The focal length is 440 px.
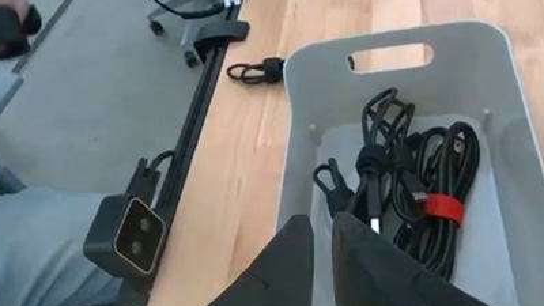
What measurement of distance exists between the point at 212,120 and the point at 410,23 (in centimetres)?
20.6

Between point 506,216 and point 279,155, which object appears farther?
point 279,155

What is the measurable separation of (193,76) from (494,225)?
168.4 centimetres

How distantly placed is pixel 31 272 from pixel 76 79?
5.534 ft

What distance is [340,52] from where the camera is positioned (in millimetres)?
304

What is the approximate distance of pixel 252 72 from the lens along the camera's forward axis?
434mm

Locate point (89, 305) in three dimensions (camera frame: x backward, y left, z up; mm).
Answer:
(-669, 279, -232)

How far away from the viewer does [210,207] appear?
0.349 meters

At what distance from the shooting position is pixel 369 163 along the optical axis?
0.263 m

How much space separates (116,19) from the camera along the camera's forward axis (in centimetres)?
237.5

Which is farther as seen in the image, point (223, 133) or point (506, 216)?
point (223, 133)

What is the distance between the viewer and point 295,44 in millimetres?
444

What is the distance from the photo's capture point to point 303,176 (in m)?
0.304

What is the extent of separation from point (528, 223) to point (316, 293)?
0.128 meters

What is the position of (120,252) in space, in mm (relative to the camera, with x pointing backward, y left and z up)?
(-291, 100, -66)

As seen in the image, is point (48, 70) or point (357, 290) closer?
point (357, 290)

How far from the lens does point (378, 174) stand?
0.259 m

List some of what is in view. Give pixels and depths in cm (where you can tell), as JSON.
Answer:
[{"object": "grey bin", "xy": [529, 181], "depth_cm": 21.7}, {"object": "small black cable", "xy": [255, 71]}]
